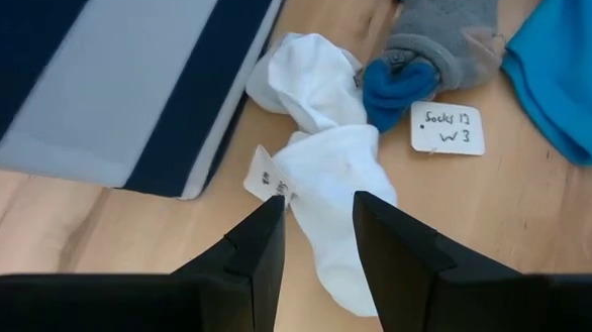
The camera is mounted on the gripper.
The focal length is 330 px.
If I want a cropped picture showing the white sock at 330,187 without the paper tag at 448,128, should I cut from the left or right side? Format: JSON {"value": "right"}
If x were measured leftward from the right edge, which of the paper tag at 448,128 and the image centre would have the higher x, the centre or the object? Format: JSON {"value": "the centre"}
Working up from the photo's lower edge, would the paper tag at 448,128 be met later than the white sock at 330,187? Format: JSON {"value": "yes"}
